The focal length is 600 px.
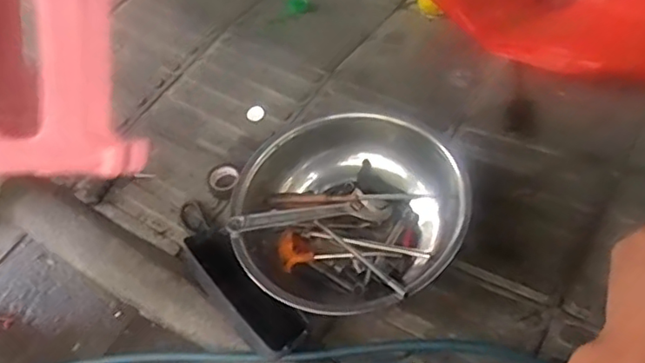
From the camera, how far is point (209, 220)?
42.91 inches

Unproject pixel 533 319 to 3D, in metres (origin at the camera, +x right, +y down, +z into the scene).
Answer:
(0.309, 0.202, 0.878)

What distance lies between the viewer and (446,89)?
47.42 inches

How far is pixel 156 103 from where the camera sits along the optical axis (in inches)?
48.39

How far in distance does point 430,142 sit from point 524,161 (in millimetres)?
217

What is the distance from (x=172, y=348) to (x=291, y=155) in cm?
37.6

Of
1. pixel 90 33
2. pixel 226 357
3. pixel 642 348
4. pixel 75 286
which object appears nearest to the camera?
pixel 642 348

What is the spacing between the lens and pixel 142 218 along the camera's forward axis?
3.622 ft

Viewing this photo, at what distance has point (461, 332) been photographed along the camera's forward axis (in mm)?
885

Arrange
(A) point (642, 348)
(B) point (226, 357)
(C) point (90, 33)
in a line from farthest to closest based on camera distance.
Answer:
(B) point (226, 357)
(C) point (90, 33)
(A) point (642, 348)

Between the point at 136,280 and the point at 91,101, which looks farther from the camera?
the point at 136,280

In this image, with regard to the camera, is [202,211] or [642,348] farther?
[202,211]

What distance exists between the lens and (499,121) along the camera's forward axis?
1.15 meters

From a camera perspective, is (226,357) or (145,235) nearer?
(226,357)

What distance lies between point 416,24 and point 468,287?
0.63 metres

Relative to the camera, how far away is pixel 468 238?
979 millimetres

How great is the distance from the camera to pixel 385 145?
39.47 inches

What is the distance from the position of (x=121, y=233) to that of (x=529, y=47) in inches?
35.76

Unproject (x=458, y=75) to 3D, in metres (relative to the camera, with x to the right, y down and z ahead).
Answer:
(0.264, -0.207, 1.163)

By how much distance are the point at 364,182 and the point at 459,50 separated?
1.387 ft

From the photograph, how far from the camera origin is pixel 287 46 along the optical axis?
1.36 metres

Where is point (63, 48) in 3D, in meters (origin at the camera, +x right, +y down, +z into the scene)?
(-0.232, -0.120, 0.538)

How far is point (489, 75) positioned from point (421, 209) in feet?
1.05
